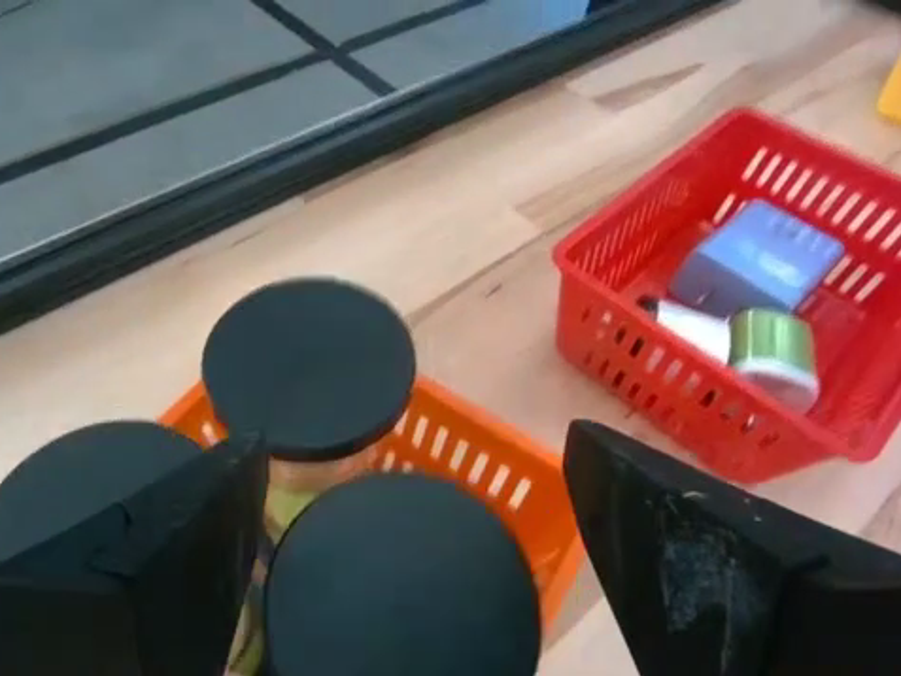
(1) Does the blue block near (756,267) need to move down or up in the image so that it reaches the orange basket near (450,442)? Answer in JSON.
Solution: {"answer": "down"}
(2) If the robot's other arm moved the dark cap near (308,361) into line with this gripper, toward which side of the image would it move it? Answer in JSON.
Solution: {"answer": "right"}
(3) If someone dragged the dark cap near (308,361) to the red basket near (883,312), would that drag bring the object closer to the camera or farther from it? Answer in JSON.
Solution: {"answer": "farther"}
